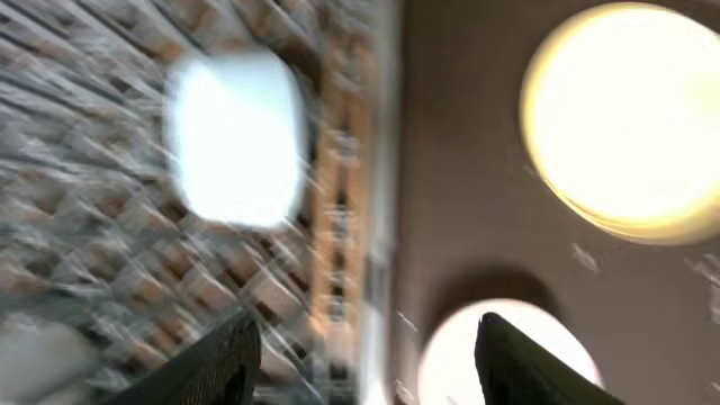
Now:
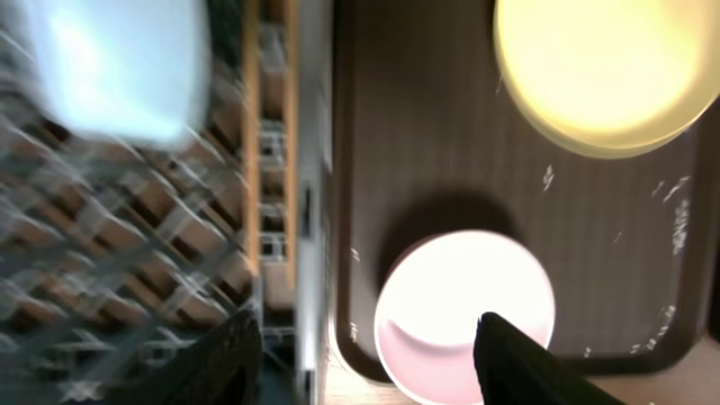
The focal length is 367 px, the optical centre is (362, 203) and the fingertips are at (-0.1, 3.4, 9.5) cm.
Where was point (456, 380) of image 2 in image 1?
out of view
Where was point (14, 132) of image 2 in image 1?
[150, 211]
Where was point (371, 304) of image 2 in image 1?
[417, 362]
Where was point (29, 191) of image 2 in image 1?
[152, 256]
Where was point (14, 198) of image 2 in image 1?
[143, 261]
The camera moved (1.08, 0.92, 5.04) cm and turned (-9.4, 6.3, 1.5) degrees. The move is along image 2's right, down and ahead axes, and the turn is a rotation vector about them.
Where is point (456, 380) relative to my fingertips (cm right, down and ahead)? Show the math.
Match in image 1: out of view, so can't triangulate
Estimated depth ≈ 26.4 cm
Right of the camera ≈ 6.8 cm
Down from the camera ≈ 12.9 cm
From the fingertips = (right, down, depth) - fingertips = (6.8, 12.9, 26.4) - (-0.1, 3.4, 9.5) = (6.9, 9.5, 16.9) cm
If I closed now, would that point be between the fingertips? no
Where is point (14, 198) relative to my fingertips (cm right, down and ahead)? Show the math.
Match in image 1: (143, 261)
Lens distortion: small
Without the rotation = (143, 261) rotated by (9.4, -6.3, -1.5) degrees = (89, 209)
Parallax in x = 89 - 14 = 75 px
Pixels from centre = 89 - 362 = -273 px
Depth = (focal length × move right - pixels from centre × move ahead) / parallax = (367 × 1.08 - (-273) × 5.04) / 75 = (396.36 - (-1375.92)) / 75 = 1772.28 / 75 = 23.6 cm
Right of the camera ≈ -22.7 cm
Down from the camera ≈ -0.3 cm
From the fingertips = (right, down, depth) - fingertips = (-22.7, -0.3, 23.6) - (-0.1, 3.4, 9.5) = (-22.6, -3.7, 14.1) cm
If I closed now, would that point be between the fingertips? no
